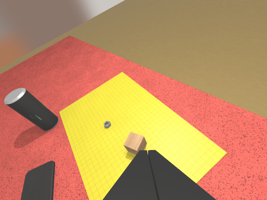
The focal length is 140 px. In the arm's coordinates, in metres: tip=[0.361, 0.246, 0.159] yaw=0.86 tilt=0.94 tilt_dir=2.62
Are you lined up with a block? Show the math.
Block: pixel (134, 143)
Where the gripper would land, going straight down: (167, 195)
Error right in the image ~ -0.047 m
Error up in the image ~ 0.086 m
Image right, in the arm's axes = (cos(yaw), sin(yaw)) = (cos(0.86), sin(0.86)) = (0.652, 0.758)
Image up, in the arm's axes = (-sin(yaw), cos(yaw)) = (-0.758, 0.652)
Move = error right * image right + error up * image up = -0.047 * (0.652, 0.758) + 0.086 * (-0.758, 0.652) = (-0.096, 0.020) m
New position = tip + move = (0.361, 0.246) + (-0.096, 0.020) = (0.265, 0.266) m
Length of the move = sqrt((-0.096)**2 + 0.020**2) = 0.098 m
Lined up (within 0.02 m)? 0.098 >= 0.02, so no
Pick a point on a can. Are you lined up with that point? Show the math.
Can: pixel (31, 109)
Where the gripper would land, going straight down: (167, 195)
Error right in the image ~ -0.300 m
Error up in the image ~ 0.183 m
Image right, in the arm's axes = (cos(yaw), sin(yaw)) = (cos(0.86), sin(0.86)) = (0.652, 0.758)
Image up, in the arm's axes = (-sin(yaw), cos(yaw)) = (-0.758, 0.652)
Move = error right * image right + error up * image up = -0.300 * (0.652, 0.758) + 0.183 * (-0.758, 0.652) = (-0.334, -0.108) m
New position = tip + move = (0.361, 0.246) + (-0.334, -0.108) = (0.027, 0.138) m
Length of the move = sqrt((-0.334)**2 + (-0.108)**2) = 0.351 m
Lined up (within 0.02 m)? 0.351 >= 0.02, so no
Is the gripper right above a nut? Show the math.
Nut: pixel (106, 123)
Where the gripper would land, going straight down: (167, 195)
Error right in the image ~ -0.129 m
Error up in the image ~ 0.166 m
Image right, in the arm's axes = (cos(yaw), sin(yaw)) = (cos(0.86), sin(0.86)) = (0.652, 0.758)
Image up, in the arm's axes = (-sin(yaw), cos(yaw)) = (-0.758, 0.652)
Move = error right * image right + error up * image up = -0.129 * (0.652, 0.758) + 0.166 * (-0.758, 0.652) = (-0.210, 0.010) m
New position = tip + move = (0.361, 0.246) + (-0.210, 0.010) = (0.151, 0.256) m
Length of the move = sqrt((-0.210)**2 + 0.010**2) = 0.210 m
Lined up (within 0.02 m)? 0.210 >= 0.02, so no
